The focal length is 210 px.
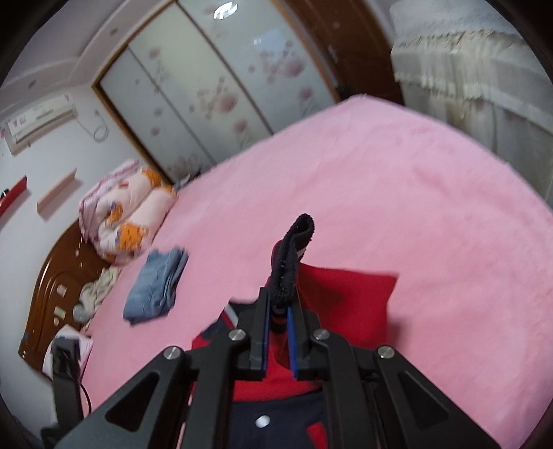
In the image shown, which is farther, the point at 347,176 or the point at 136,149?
the point at 136,149

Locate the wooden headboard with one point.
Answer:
(52, 294)

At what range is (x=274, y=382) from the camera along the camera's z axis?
0.779 feet

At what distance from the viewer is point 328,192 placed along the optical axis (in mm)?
513

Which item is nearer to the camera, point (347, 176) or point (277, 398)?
point (277, 398)

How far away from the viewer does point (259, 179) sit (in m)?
0.828

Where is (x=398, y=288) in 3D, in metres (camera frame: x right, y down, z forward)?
(0.172, 0.073, 0.259)

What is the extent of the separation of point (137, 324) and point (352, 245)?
692mm

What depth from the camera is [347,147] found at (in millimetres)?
632

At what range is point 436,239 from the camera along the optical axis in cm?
26.6

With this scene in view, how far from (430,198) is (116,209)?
1438 millimetres

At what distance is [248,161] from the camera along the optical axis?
3.629 feet

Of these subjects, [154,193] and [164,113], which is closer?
[154,193]

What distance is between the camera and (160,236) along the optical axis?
1.069m

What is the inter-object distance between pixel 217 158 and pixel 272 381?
2226 millimetres

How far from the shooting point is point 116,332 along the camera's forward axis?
595 mm

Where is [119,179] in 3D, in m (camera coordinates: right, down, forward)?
(-1.090, -0.401, 1.121)
